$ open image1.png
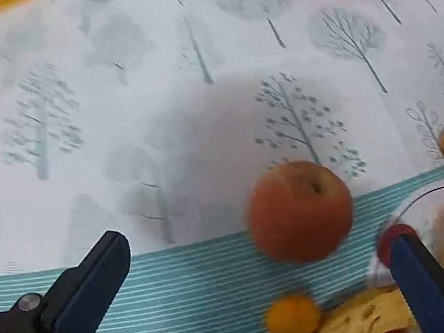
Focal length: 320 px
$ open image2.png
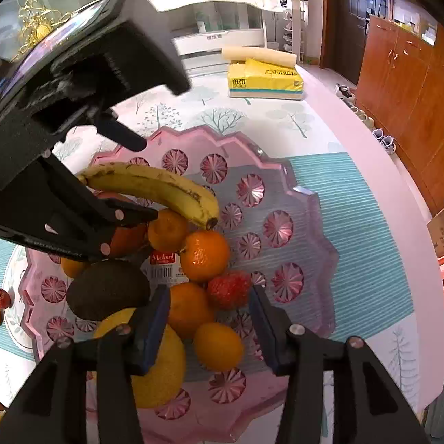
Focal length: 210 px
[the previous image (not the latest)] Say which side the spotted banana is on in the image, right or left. right
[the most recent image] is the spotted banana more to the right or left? left
